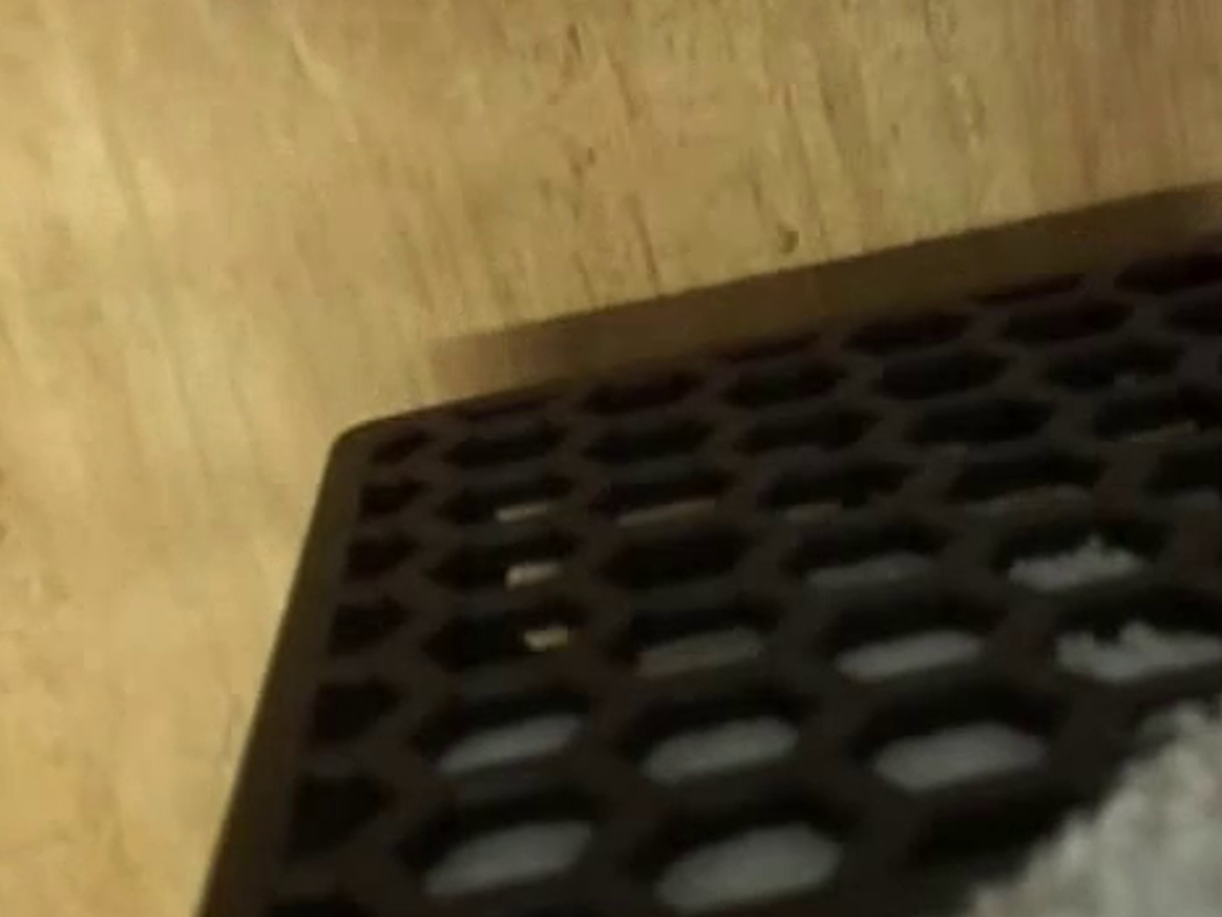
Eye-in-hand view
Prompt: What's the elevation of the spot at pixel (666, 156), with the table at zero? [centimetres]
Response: 0.0

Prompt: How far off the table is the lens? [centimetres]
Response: 27.6

